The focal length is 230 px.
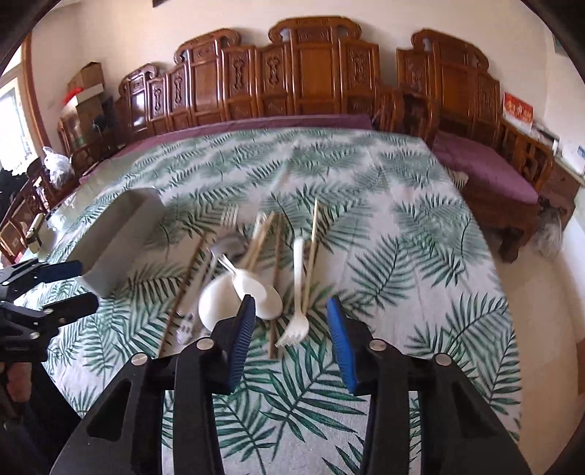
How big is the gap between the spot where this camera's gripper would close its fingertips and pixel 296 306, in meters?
0.10

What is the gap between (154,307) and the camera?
9.35 inches

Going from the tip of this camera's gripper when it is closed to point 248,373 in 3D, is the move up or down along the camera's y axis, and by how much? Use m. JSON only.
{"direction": "down", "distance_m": 0.082}

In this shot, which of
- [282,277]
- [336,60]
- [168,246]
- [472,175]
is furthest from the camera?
[336,60]

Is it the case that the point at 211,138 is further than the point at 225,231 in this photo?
Yes

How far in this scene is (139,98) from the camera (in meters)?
1.22

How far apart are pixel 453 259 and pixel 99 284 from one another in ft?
1.62

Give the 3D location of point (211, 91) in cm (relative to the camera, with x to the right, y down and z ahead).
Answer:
(-51.3, -100.3, 113.2)

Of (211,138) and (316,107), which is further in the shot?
(316,107)

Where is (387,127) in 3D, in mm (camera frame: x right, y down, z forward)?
(370, -457, 718)

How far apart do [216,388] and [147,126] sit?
1.99 m

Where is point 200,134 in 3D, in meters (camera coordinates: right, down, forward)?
(-0.514, -0.634, 1.087)

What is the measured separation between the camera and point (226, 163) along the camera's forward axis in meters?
0.49

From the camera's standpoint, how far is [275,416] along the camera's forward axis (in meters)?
0.15

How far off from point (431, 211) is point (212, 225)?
1.152ft

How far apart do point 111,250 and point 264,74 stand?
4.202ft

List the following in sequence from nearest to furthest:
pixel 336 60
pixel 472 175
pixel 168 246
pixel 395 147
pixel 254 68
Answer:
1. pixel 168 246
2. pixel 395 147
3. pixel 472 175
4. pixel 336 60
5. pixel 254 68

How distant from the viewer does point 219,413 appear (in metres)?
0.15

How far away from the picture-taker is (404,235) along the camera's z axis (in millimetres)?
285

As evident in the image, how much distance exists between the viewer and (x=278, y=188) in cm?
38.4

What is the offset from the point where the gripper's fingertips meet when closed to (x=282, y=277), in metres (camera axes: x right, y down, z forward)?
(-0.011, -0.001, 0.127)

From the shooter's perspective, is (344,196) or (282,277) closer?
(282,277)

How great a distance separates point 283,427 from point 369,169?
1.438 feet

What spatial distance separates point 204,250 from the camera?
0.982 feet

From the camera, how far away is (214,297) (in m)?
0.22

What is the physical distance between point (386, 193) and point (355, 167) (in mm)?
100

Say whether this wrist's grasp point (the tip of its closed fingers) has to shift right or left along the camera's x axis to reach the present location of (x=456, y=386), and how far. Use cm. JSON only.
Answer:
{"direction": "right", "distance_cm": 5.5}
